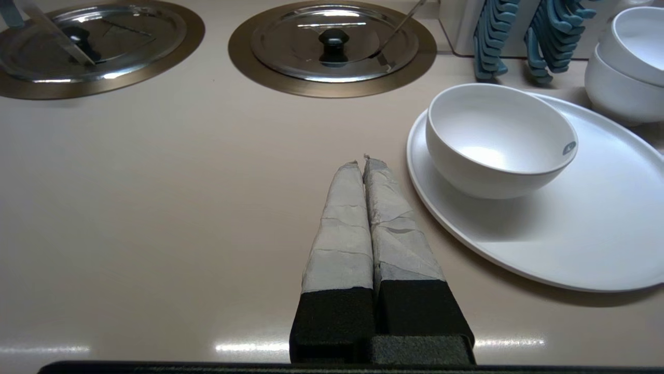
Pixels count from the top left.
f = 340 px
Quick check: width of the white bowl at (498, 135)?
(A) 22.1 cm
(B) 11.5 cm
B
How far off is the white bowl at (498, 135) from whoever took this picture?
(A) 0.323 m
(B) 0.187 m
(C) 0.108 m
A
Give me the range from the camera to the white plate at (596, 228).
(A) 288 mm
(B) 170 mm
A
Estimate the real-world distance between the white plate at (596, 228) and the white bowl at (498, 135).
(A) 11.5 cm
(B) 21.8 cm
A
